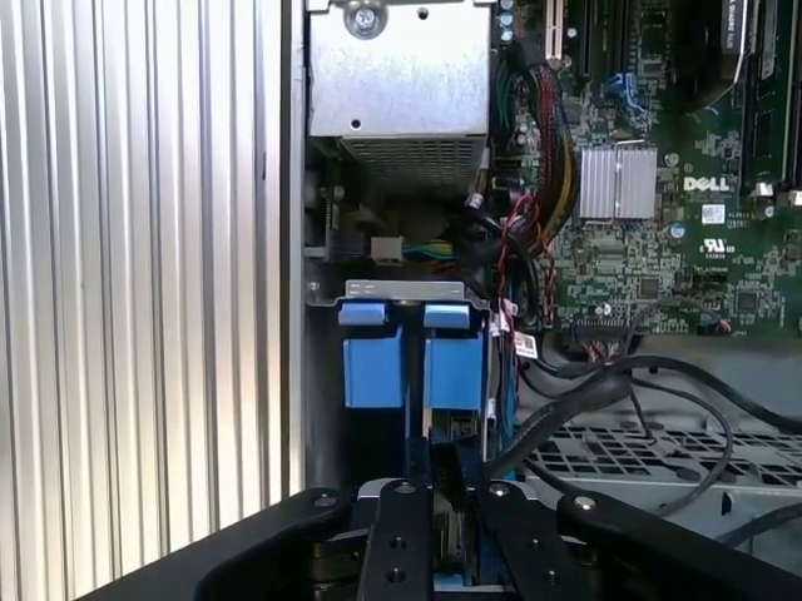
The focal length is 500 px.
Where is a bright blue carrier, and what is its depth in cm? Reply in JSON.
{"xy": [377, 366], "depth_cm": 18.7}
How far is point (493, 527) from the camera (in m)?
0.09
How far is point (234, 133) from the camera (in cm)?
34.8
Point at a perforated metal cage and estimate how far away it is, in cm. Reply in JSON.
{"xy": [652, 452], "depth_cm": 27.4}
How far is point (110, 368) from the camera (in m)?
0.36
